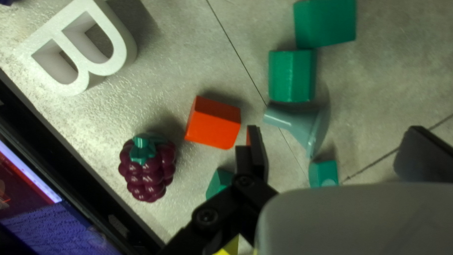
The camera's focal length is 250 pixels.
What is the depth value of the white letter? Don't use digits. seven inches
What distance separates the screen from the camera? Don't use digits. ten inches
